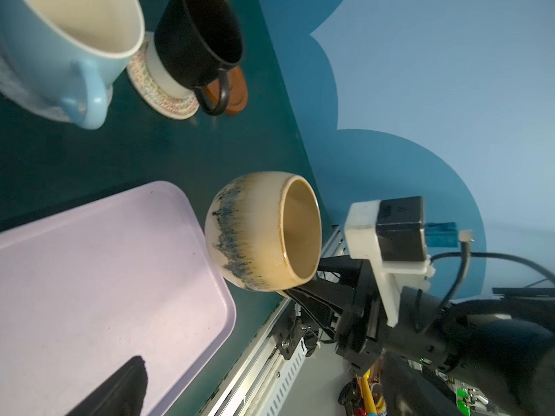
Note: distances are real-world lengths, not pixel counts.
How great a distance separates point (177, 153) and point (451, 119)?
0.542 metres

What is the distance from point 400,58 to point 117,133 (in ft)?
1.786

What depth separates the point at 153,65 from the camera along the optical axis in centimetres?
29.6

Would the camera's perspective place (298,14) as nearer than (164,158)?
No

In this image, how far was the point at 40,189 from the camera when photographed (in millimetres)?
198

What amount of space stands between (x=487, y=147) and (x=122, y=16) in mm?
632

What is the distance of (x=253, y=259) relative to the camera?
0.172 meters

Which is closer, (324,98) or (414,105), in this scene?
(414,105)

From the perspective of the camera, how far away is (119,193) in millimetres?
243

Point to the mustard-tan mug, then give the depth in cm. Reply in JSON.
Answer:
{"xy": [259, 237], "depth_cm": 16.9}

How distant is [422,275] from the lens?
0.552 feet

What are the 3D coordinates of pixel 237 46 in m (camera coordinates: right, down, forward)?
(-0.052, -0.189, 0.307)

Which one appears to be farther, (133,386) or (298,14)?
(298,14)

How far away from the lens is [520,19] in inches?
17.29

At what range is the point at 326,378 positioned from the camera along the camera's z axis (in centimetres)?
52.3

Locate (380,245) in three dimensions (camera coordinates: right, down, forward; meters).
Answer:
(0.068, 0.024, 0.157)

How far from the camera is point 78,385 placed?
0.190 meters

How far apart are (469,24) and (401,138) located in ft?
0.650
